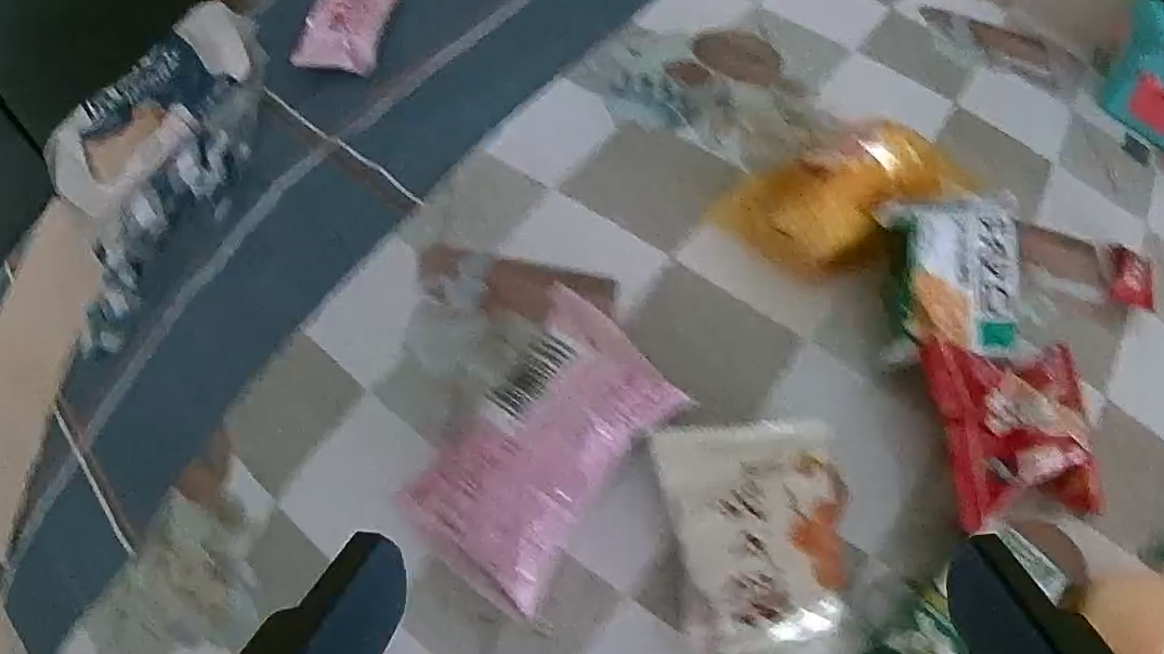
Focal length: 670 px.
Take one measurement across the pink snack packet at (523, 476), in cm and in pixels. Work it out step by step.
Actual size ≈ 10.5 cm
Edge pixels: (455, 568), (627, 338)
Size in pixels = sqrt((627 - 455)^2 + (568 - 338)^2) = 287 px
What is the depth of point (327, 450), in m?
0.240
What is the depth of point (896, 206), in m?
0.252
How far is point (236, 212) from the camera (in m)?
0.292
